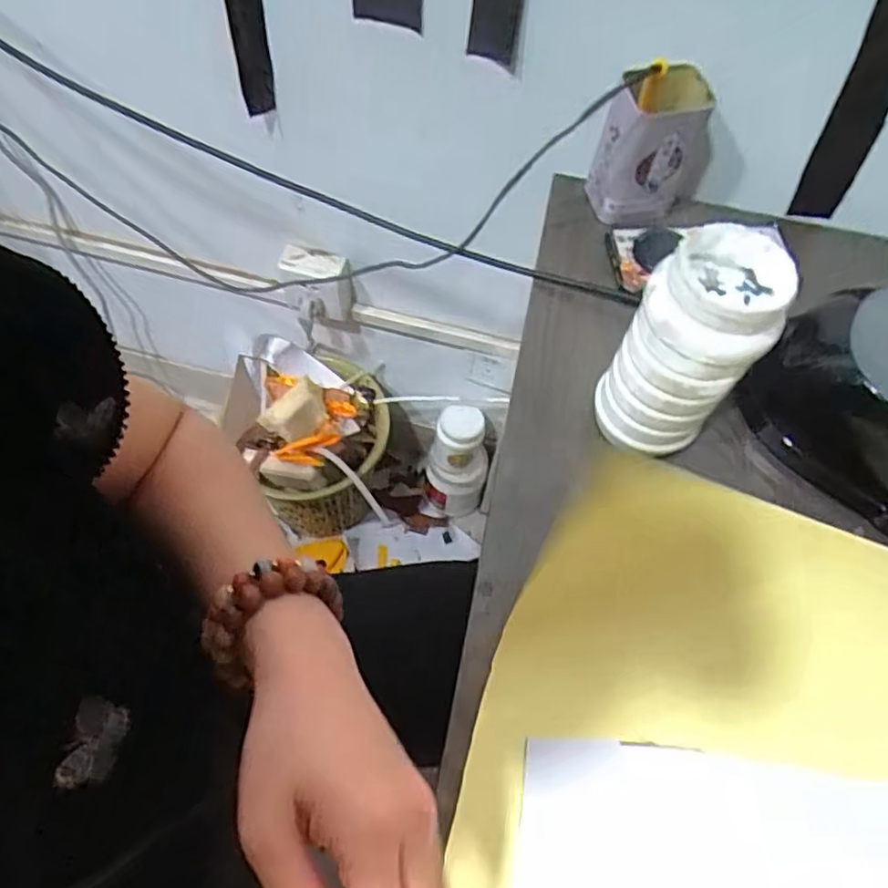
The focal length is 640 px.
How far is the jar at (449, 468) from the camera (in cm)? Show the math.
Endpoints: (463, 404), (450, 518)
True span ~ 20.4 cm
Span in pixels = sqrt((463 - 450)**2 + (518 - 404)**2) = 115 px
Depth = focal length * true span / span in pixels = 640 * 20.4 / 115 = 113.5 cm
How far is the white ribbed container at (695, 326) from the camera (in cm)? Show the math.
Endpoints: (774, 237), (605, 439)
True span ~ 17.0 cm
Span in pixels = sqrt((774 - 605)**2 + (439 - 237)**2) = 263 px
Depth = focal length * true span / span in pixels = 640 * 17.0 / 263 = 41.4 cm
